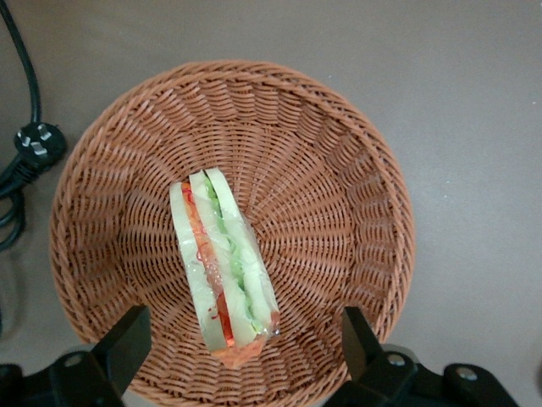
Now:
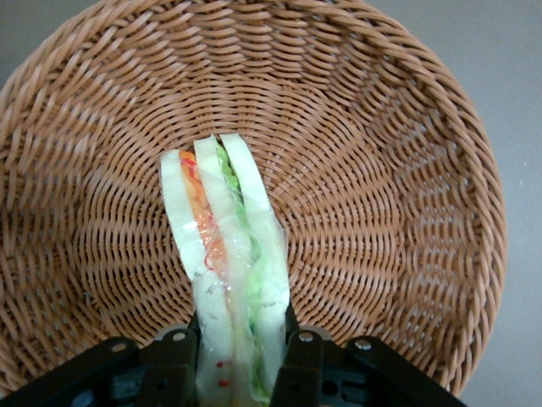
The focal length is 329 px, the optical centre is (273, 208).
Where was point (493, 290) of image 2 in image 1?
[405, 274]
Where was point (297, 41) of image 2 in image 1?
[272, 102]
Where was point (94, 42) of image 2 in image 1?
[136, 110]
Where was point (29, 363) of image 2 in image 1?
[95, 321]
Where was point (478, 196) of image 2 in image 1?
[393, 211]
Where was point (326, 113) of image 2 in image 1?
[296, 148]
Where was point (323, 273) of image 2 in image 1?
[293, 263]
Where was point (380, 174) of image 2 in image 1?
[336, 191]
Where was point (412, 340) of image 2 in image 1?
hidden
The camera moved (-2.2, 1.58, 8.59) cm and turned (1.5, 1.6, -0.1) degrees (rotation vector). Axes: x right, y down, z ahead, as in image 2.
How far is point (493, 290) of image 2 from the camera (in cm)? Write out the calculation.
Same point in image 1: (405, 274)
Lens distortion: small
With the camera's turn undone = (405, 274) rotated by (-1.5, -1.6, 0.1) degrees = (395, 282)
Parallax in x = 395 - 493 = -98 px
Pixels from centre = 395 - 273 = 122 px
Depth = (focal length * move right - pixels from centre * move ahead) / parallax = (329 * (-2.2) - 122 * 8.59) / (-98) = (-723.8 - 1047.98) / (-98) = -1771.78 / (-98) = 18.1 cm
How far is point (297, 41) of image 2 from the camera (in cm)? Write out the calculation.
Same point in image 1: (272, 102)
Lens distortion: small
With the camera's turn undone = (272, 102) rotated by (-1.5, -1.6, 0.1) degrees = (263, 111)
Parallax in y = 111 - 41 = 70 px
Pixels from centre = 111 - 208 = -97 px
Depth = (focal length * move down - pixels from centre * move ahead) / parallax = (329 * 1.58 - (-97) * 8.59) / 70 = (519.82 - (-833.23)) / 70 = 1353.05 / 70 = 19.3 cm
